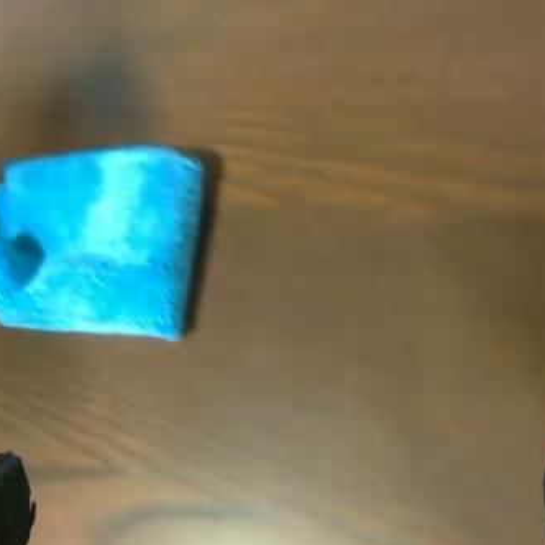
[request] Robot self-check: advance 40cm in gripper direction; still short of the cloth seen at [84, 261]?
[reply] Nope.
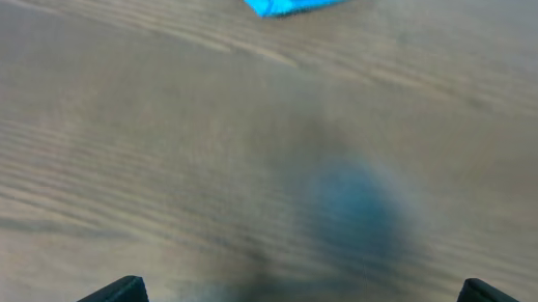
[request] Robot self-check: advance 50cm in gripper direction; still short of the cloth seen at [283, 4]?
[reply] Nope.
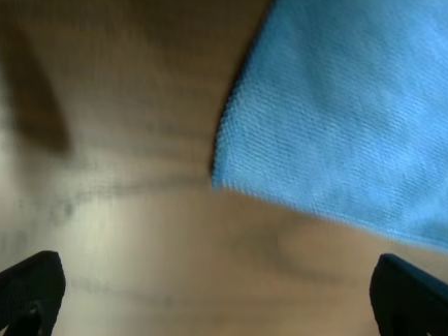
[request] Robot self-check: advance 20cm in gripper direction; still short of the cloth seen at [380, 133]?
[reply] Nope.
